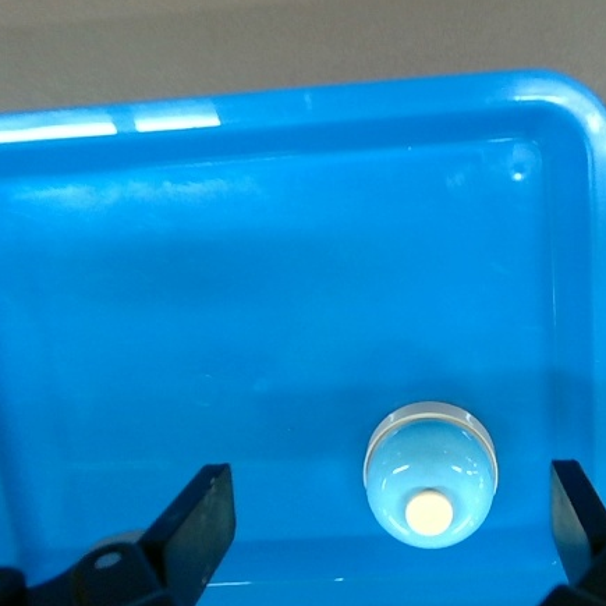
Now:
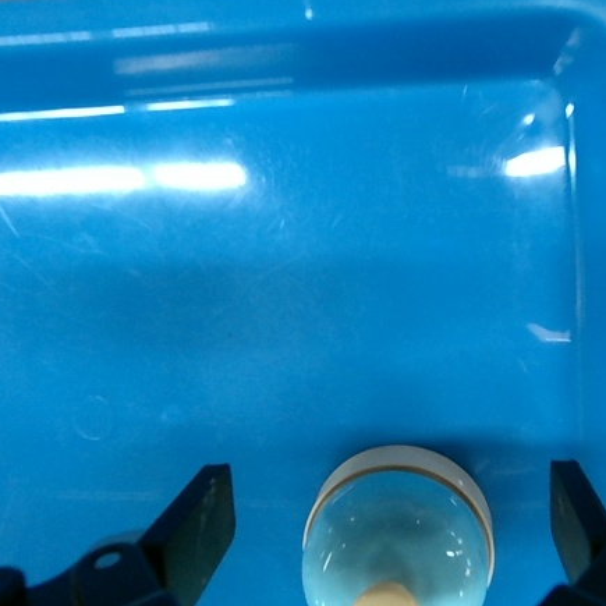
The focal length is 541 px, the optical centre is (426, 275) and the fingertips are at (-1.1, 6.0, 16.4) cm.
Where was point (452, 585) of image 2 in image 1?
[471, 496]
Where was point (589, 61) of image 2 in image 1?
[552, 129]
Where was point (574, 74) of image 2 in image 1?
[544, 136]
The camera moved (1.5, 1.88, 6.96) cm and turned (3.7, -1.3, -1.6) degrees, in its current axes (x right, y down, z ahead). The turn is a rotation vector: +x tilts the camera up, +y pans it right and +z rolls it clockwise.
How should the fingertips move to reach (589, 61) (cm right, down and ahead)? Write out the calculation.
In image 1: (552, 129)
Lens distortion: small
Corrected for the turn = (552, 129) rotated by (-3.7, 1.3, 1.6) degrees = (567, 169)
Parallax in y = 169 - 61 = 108 px
Pixels from centre = 169 - 275 = -106 px
Depth = (focal length × move down - pixels from centre × move ahead) / parallax = (541 × 1.88 - (-106) × 6.96) / 108 = (1017.08 - (-737.76)) / 108 = 1754.84 / 108 = 16.2 cm
Right of the camera = (x - centre x) × depth / focal length = (589 - 426) × 16.2 / 541 = 4.9 cm
Down from the camera = (y - centre y) × depth / focal length = (61 - 275) × 16.2 / 541 = -6.4 cm
Offset = (right, down, depth) - fingertips = (4.9, -6.4, 16.2) - (-1.1, 6.0, 16.4) = (6.0, -12.4, -0.2) cm
Would the fingertips close on that exact spot? no
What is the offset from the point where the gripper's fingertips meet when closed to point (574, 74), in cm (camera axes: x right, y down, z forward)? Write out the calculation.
In image 1: (544, 136)
Lens distortion: small
Corrected for the turn = (544, 136) rotated by (-3.7, 1.3, 1.6) degrees = (558, 176)
Parallax in y = 176 - 74 = 102 px
Pixels from centre = 176 - 275 = -99 px
Depth = (focal length × move down - pixels from centre × move ahead) / parallax = (541 × 1.88 - (-99) × 6.96) / 102 = (1017.08 - (-689.04)) / 102 = 1706.12 / 102 = 16.7 cm
Right of the camera = (x - centre x) × depth / focal length = (574 - 426) × 16.7 / 541 = 4.6 cm
Down from the camera = (y - centre y) × depth / focal length = (74 - 275) × 16.7 / 541 = -6.2 cm
Offset = (right, down, depth) - fingertips = (4.6, -6.2, 16.7) - (-1.1, 6.0, 16.4) = (5.7, -12.2, 0.3) cm
Would the fingertips close on that exact spot? no
